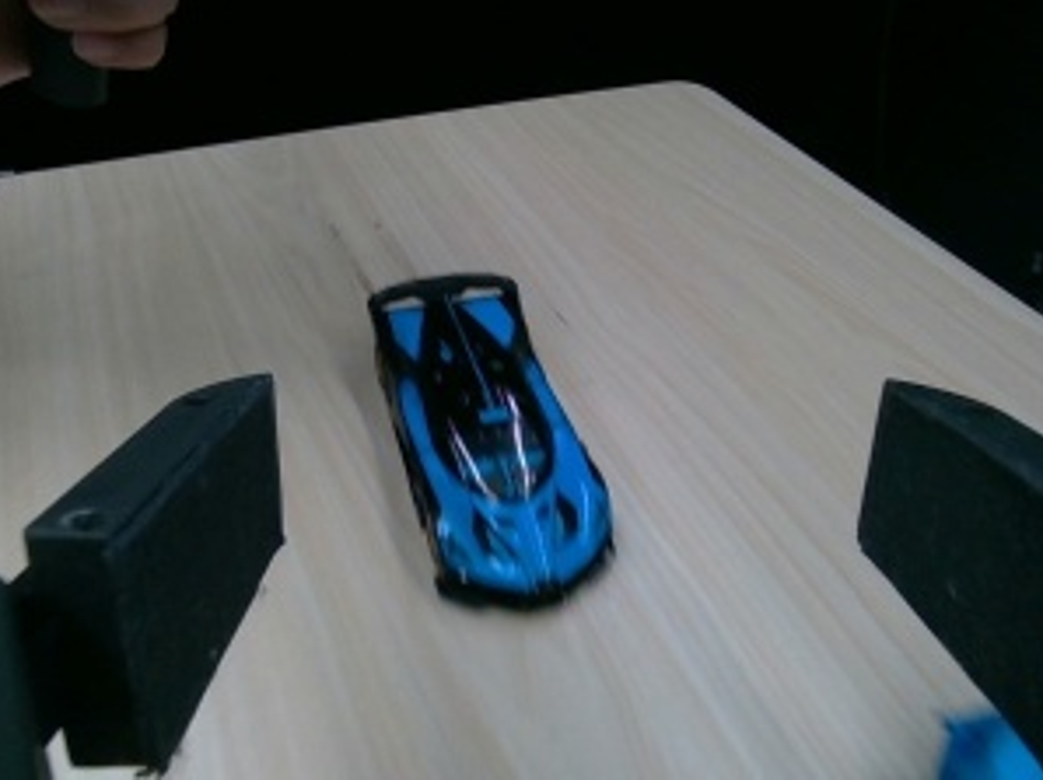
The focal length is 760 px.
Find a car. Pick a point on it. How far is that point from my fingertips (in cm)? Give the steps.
Where the fingertips would meet: at (556, 404), depth ≈ 11.2 cm
Car: at (509, 491), depth ≈ 27.0 cm
Ahead = object depth - fingertip depth = 27.0 - 11.2 = 15.8 cm
Right of the fingertips ≈ -0.4 cm
Down from the fingertips ≈ 4.0 cm
Total distance = √(ahead² + right² + down²) = √(15.8² + (-0.4)² + 4.0²) = 16.3 cm
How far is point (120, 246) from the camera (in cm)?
39.3
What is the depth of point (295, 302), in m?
0.37
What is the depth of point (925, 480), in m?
0.07
